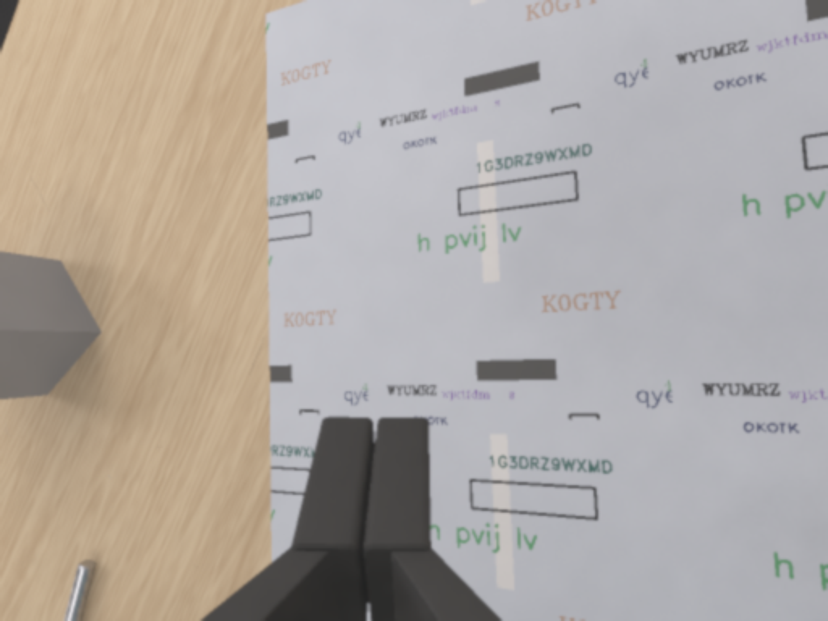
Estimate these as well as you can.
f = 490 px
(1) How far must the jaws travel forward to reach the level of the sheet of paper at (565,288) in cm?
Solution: Approx. 7 centimeters
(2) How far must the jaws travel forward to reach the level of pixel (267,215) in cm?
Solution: Approx. 12 centimeters
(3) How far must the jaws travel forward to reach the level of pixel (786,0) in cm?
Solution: Approx. 9 centimeters
